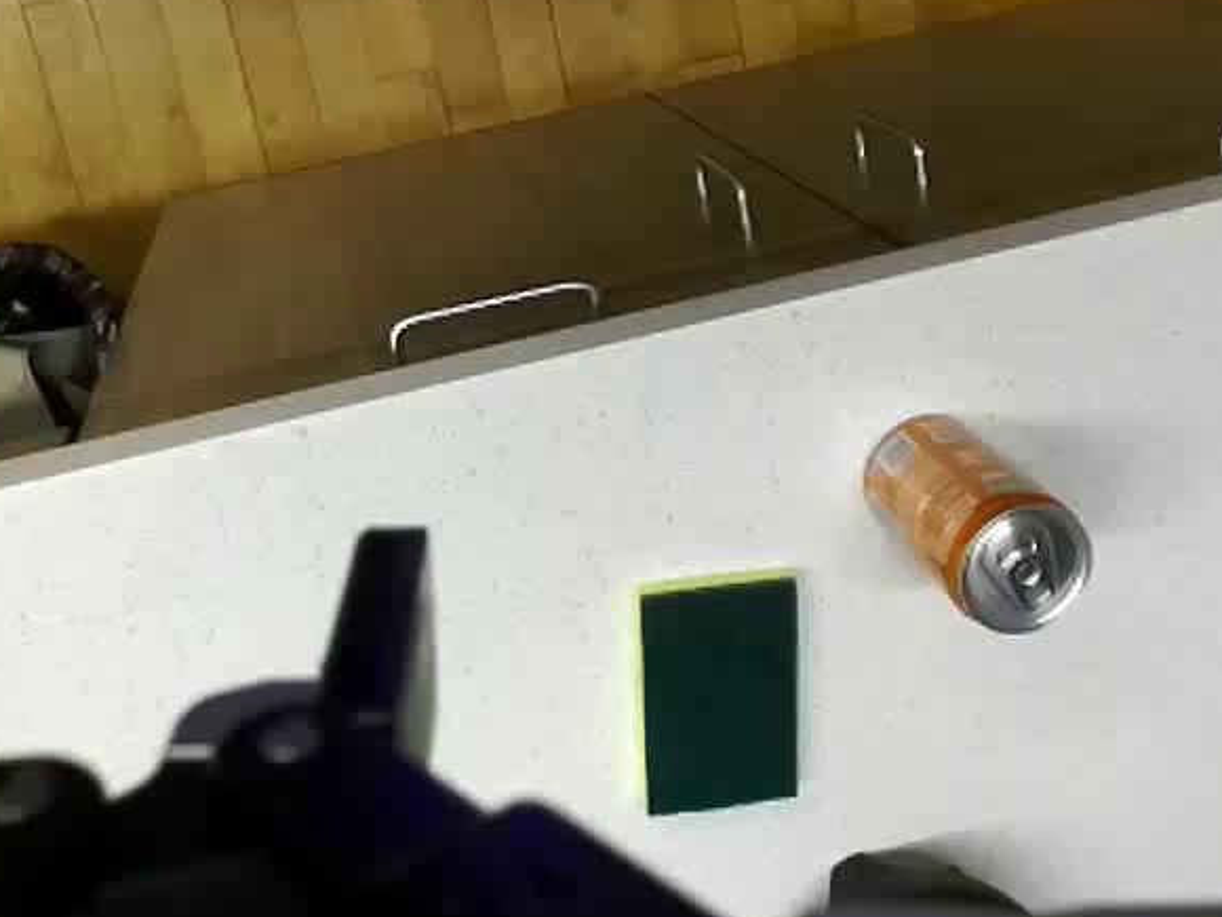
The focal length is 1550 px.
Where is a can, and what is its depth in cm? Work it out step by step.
Position in the image: (989, 528)
Edge pixels: (930, 566), (1024, 472)
Size in pixels = √((1024 - 930)² + (566 - 472)²) = 133 px
Actual size ≈ 5.3 cm
Distance = focal length · actual size / size in pixels = 1550 · 5.3 / 133 = 61.8 cm
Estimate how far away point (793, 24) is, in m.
1.501
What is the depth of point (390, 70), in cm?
144.8
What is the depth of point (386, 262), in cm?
100.9
